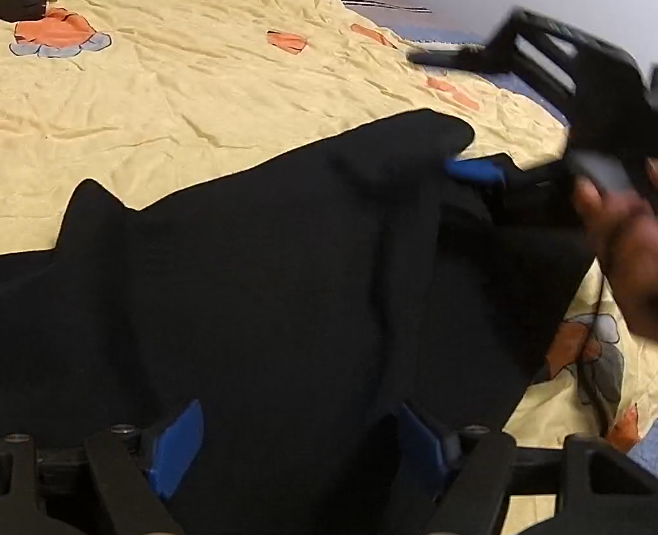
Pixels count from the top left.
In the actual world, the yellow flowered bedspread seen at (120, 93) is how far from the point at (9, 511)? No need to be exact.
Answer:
338 millimetres
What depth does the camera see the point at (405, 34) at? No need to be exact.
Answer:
1059 millimetres
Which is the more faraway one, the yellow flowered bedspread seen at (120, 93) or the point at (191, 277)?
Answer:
the yellow flowered bedspread seen at (120, 93)
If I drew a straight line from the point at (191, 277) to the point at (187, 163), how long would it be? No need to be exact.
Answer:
110 millimetres
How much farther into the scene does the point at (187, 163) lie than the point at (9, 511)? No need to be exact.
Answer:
224 millimetres
